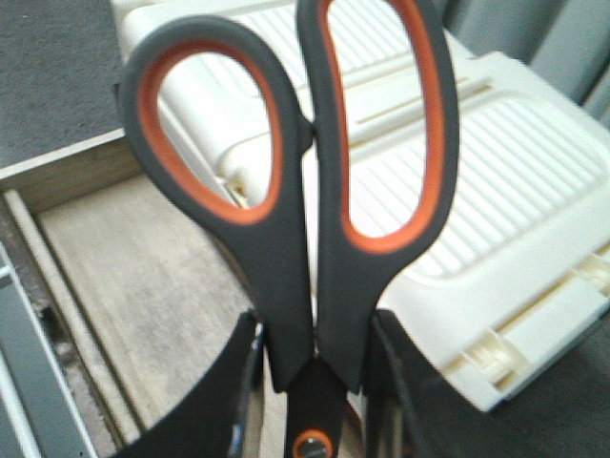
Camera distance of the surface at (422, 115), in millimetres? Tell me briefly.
The surface at (422, 115) lies at roughly 306 millimetres from the camera.

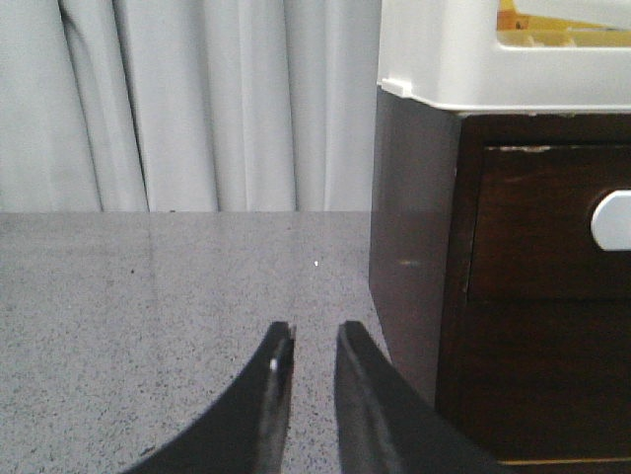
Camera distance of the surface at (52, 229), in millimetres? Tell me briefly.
The surface at (52, 229) lies at roughly 696 millimetres from the camera.

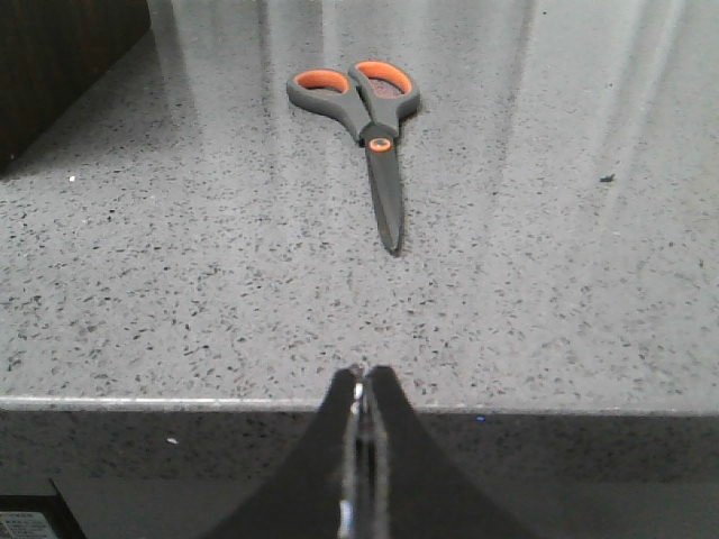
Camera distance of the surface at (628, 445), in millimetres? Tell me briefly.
The surface at (628, 445) lies at roughly 169 millimetres from the camera.

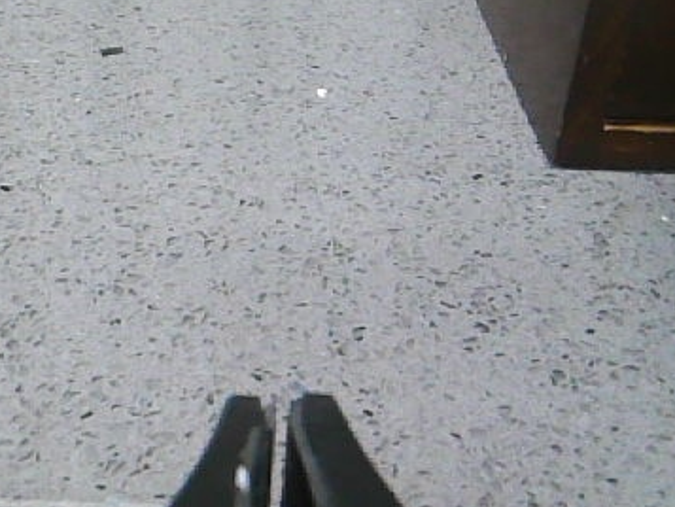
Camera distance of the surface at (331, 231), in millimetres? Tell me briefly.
The surface at (331, 231) lies at roughly 231 millimetres from the camera.

